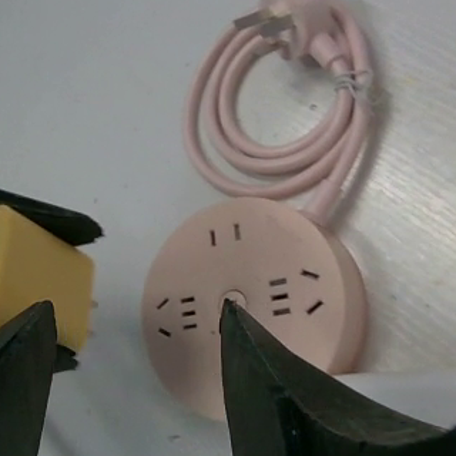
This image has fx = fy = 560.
If a scanner read this picture from top to bottom, which of the pink round socket hub or the plug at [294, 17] would get scanned first?
The plug
If the gripper needs to reach the pink round socket hub, does it go right or left from the camera's viewpoint?
Right
With pixel x growing to the right, is the plug's x-coordinate larger or smaller than the gripper's in the camera image?
Larger
Turning the photo 90 degrees so its right edge becomes the bottom, would the pink round socket hub be above or below the gripper?
Below
